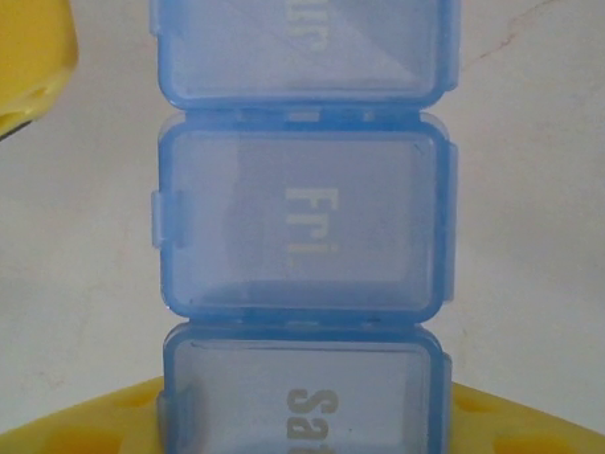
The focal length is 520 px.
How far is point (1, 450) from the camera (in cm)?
6.5
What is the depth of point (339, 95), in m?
0.065
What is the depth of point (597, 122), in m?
0.179
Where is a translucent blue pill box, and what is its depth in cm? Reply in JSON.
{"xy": [306, 15], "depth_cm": 6.4}
